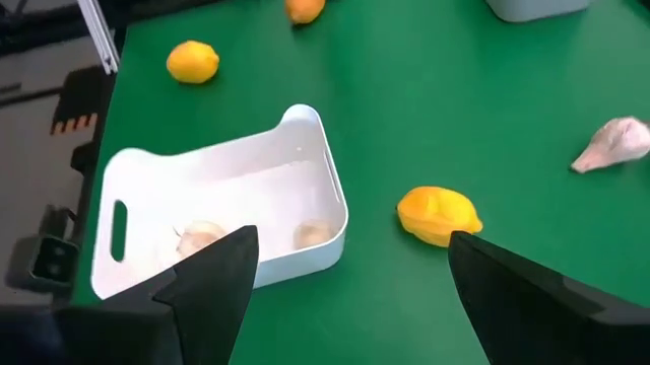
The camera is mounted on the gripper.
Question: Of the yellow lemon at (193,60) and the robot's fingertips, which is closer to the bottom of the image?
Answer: The robot's fingertips.

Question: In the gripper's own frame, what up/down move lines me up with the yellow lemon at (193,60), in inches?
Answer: 2.2 inches up.

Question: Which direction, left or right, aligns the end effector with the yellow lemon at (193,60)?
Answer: Left.

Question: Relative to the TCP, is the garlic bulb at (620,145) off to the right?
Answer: Yes.

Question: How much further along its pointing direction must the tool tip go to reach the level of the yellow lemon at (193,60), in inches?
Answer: 13.9 inches.

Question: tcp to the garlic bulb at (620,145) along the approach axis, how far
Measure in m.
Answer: 0.193 metres.

